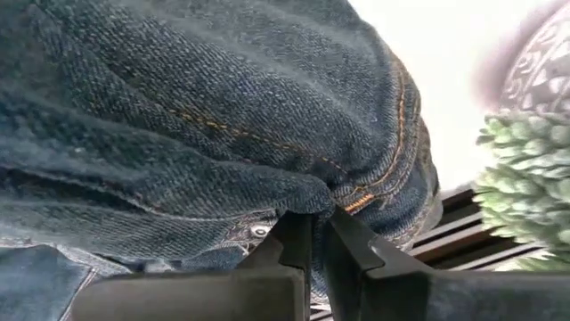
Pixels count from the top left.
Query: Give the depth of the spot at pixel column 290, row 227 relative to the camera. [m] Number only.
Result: 0.080
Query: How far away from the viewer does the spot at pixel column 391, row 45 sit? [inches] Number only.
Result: 5.2
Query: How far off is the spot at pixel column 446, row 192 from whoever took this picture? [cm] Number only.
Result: 19.6
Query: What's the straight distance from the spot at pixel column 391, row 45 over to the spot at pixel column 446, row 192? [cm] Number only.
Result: 11.5
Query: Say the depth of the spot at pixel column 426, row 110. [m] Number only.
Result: 0.153
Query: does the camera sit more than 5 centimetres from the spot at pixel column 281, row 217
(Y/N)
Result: Y
